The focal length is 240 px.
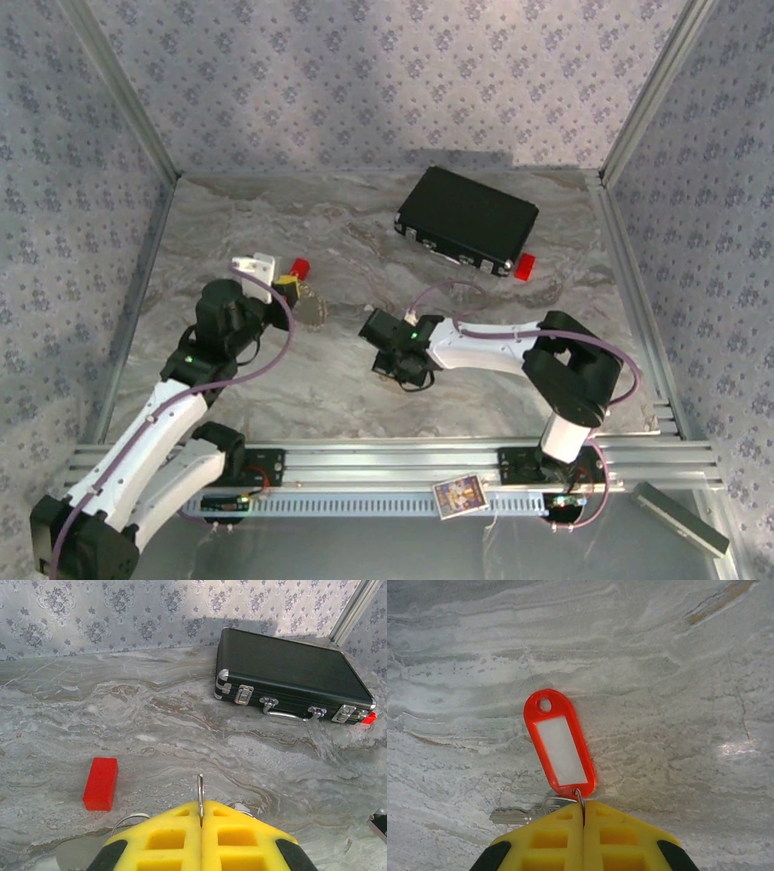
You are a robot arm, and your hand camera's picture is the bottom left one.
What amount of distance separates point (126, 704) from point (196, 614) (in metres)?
0.301

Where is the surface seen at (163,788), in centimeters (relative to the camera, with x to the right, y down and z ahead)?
(-4.5, 8.6, 32.7)

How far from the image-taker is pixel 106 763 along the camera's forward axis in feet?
1.000

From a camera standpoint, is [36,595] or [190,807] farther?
[36,595]

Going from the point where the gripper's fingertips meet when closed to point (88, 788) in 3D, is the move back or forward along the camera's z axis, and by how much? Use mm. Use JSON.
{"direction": "forward", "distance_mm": 185}

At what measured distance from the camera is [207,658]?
22.37 inches

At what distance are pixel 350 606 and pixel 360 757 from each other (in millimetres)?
576

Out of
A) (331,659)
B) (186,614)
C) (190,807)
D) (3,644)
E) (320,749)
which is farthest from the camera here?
(186,614)

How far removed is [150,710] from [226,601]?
354 mm

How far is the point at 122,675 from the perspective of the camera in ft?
1.569

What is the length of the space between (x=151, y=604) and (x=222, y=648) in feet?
0.624

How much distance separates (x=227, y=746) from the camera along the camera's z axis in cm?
39.7

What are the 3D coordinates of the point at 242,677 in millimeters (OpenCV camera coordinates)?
(80, -84, 418)

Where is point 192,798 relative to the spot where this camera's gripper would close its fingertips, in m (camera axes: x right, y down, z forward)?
(-0.007, 0.064, 0.230)

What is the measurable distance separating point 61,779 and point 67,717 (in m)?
0.117

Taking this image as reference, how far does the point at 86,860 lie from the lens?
0.255 meters

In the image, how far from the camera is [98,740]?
36.4 centimetres

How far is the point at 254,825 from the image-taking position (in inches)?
2.78

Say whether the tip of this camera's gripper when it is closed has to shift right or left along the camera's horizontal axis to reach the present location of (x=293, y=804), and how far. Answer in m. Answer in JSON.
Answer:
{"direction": "right", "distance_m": 0.139}

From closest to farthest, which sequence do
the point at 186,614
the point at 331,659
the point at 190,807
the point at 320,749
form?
1. the point at 190,807
2. the point at 320,749
3. the point at 331,659
4. the point at 186,614

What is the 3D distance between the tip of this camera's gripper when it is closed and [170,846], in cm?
2.2

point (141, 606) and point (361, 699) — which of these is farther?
point (141, 606)

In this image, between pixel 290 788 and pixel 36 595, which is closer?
pixel 290 788

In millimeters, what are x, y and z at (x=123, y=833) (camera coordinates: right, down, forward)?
(-21, 31, 68)

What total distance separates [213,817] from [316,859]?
295mm

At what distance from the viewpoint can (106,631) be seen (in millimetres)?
517

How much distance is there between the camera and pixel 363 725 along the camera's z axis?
492 mm
